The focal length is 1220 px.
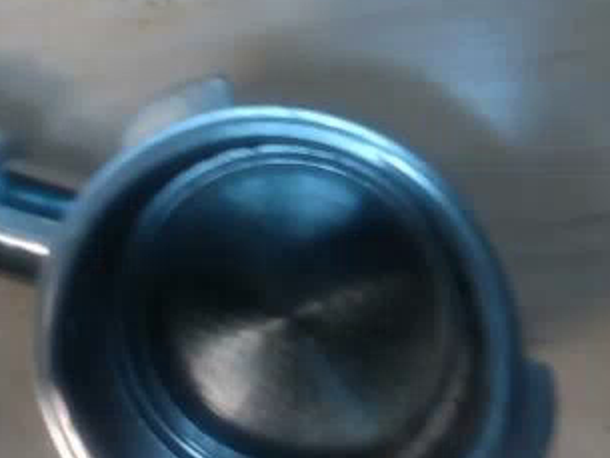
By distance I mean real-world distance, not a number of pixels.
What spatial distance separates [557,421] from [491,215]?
3.2cm

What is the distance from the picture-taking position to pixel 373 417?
16.3 cm

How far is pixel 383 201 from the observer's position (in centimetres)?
15.3

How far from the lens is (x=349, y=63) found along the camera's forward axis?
0.18 metres

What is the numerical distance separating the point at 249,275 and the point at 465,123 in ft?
0.13

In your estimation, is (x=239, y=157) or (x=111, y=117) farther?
(x=111, y=117)

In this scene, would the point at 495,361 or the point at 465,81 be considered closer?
the point at 495,361

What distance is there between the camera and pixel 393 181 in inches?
5.84

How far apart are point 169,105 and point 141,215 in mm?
29

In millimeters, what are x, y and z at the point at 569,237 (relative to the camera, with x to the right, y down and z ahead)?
(37, 1, 175)

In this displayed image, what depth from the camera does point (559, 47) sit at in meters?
0.17

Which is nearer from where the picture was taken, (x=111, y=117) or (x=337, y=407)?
(x=337, y=407)

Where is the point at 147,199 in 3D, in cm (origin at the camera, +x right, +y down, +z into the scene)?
(-2.0, -0.4, 15.5)

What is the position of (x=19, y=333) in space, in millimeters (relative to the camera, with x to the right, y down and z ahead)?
(-46, 17, 196)

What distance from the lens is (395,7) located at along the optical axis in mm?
175

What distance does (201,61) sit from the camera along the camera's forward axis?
182 millimetres

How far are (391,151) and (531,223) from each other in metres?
0.04

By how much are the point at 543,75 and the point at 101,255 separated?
0.218ft

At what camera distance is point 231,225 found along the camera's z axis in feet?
0.53

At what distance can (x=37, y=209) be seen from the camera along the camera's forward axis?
173 mm

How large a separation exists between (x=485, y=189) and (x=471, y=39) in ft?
0.07
